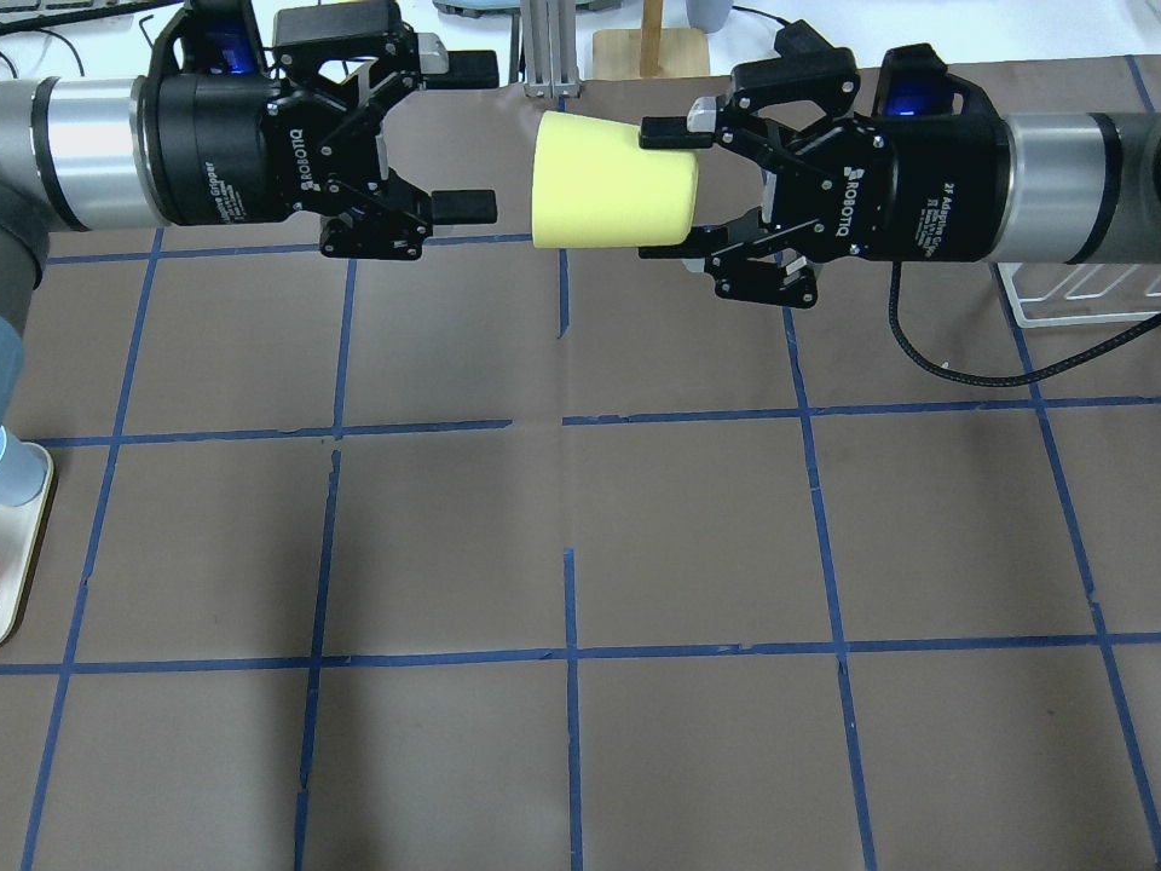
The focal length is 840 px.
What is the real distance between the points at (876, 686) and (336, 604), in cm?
50.8
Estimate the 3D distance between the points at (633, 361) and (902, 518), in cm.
31.2
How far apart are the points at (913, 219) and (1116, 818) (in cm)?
59.9
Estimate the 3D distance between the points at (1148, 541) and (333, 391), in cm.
82.0
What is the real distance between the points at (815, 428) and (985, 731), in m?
0.31
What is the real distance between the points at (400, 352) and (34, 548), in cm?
42.1
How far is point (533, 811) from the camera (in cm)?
72.7
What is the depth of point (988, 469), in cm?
83.6
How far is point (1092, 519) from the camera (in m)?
0.81
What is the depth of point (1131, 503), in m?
0.81
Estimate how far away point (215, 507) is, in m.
0.87
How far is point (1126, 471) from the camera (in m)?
0.83
